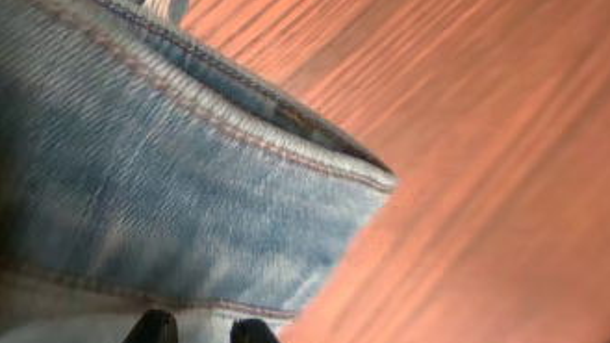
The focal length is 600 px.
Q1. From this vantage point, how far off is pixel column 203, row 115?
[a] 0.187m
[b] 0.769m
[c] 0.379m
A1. a

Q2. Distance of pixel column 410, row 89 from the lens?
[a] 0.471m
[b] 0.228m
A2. b

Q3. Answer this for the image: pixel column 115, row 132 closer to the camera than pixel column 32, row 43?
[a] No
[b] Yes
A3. a

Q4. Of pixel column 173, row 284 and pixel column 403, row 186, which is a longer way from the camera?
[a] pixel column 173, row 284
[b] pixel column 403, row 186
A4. b

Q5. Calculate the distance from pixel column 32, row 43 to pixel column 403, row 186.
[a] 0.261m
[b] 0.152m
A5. b

